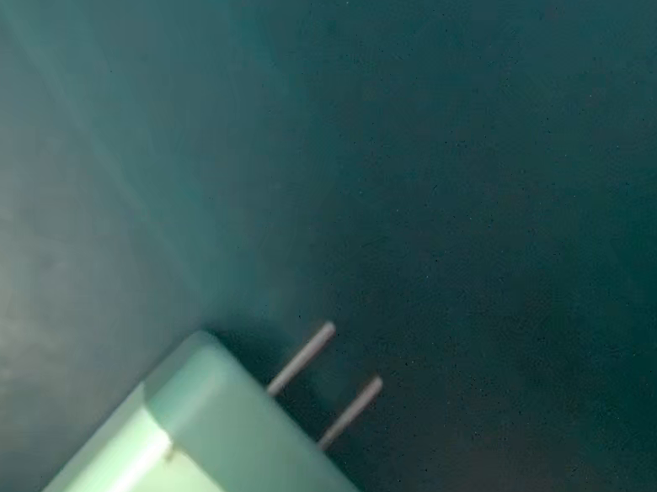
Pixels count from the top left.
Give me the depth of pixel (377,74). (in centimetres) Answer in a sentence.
From where the picture was taken, pixel (377,74) is about 11.9 centimetres away.
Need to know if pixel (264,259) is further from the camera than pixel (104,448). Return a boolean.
True
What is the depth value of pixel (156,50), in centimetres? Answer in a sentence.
The z-distance from the camera to pixel (156,50) is 10.5 centimetres.
